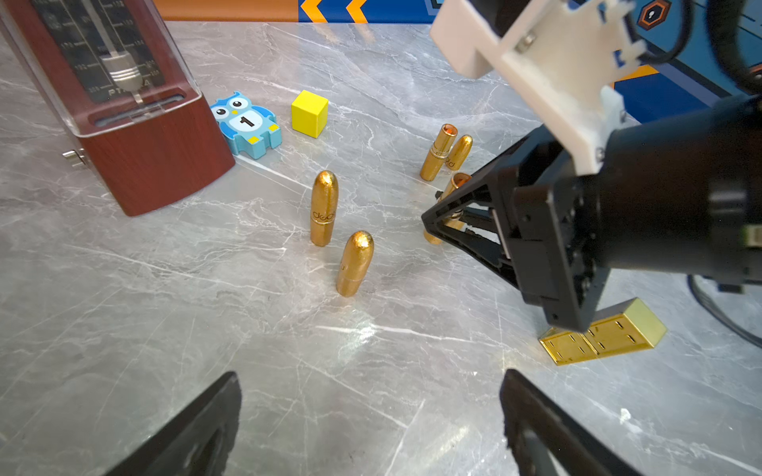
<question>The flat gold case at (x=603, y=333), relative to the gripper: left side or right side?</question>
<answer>right</answer>
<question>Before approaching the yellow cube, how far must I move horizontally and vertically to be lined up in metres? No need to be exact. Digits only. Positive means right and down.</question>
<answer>-0.07, -0.07</answer>
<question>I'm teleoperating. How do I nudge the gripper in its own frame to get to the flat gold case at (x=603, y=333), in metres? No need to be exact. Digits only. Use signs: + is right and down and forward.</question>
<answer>0.16, 0.05, 0.07</answer>
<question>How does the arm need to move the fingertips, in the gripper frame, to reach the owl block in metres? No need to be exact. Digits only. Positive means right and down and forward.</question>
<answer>-0.12, -0.06, 0.22</answer>
